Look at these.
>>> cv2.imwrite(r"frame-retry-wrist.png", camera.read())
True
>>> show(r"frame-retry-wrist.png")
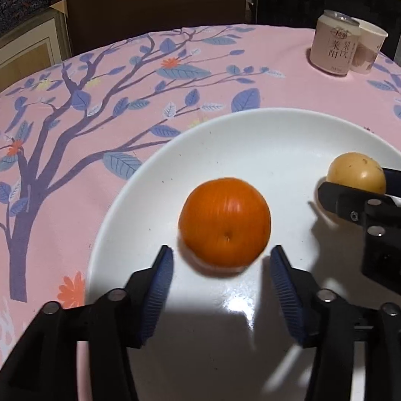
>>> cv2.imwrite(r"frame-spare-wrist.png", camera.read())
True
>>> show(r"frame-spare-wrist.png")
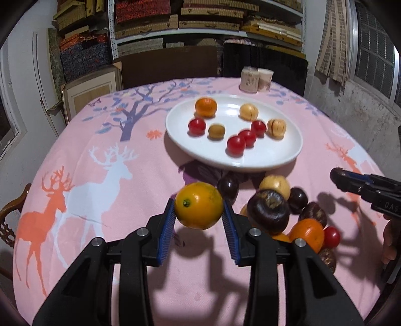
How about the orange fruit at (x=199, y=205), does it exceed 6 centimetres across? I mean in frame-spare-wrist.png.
No
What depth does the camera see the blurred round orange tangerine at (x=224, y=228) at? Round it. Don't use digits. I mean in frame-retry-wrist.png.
Ten centimetres
